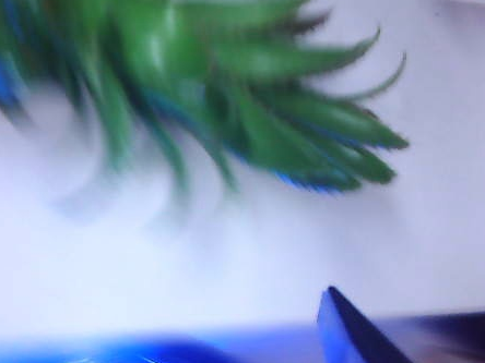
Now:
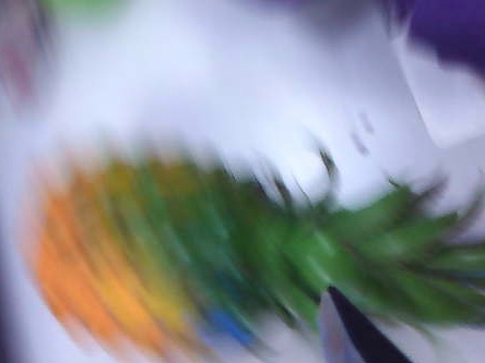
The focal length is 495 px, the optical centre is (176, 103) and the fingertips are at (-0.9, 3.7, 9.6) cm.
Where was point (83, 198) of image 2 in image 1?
out of view
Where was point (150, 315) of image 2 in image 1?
out of view
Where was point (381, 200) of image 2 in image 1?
[264, 4]
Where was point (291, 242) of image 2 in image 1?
[125, 2]
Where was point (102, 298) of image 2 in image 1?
out of view
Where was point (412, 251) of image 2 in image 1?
[271, 76]
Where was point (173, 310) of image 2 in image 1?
out of view
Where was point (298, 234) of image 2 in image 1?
out of view
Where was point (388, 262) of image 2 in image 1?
[236, 77]
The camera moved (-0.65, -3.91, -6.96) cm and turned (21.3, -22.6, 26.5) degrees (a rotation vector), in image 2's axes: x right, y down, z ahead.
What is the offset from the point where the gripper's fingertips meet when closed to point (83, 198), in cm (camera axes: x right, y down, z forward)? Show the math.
Same point in image 1: out of view, so can't triangulate
Estimated depth: about 24.4 cm
Right of the camera = (x - centre x) * depth / focal length = (83 - 176) * 24.4 / 495 = -4.6 cm
Down from the camera = (y - centre y) * depth / focal length = (198 - 103) * 24.4 / 495 = 4.7 cm
From the fingertips = (right, down, depth) - fingertips = (-4.6, 4.7, 24.4) - (-0.9, 3.7, 9.6) = (-3.7, 1.0, 14.8) cm
Between the fingers? no
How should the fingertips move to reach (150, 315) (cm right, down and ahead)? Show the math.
Same point in image 1: out of view, so can't triangulate
Estimated depth: about 20.9 cm
Right of the camera = (x - centre x) * depth / focal length = (150 - 176) * 20.9 / 495 = -1.1 cm
Down from the camera = (y - centre y) * depth / focal length = (315 - 103) * 20.9 / 495 = 9.0 cm
From the fingertips = (right, down, depth) - fingertips = (-1.1, 9.0, 20.9) - (-0.9, 3.7, 9.6) = (-0.2, 5.3, 11.3) cm
Between the fingers? no
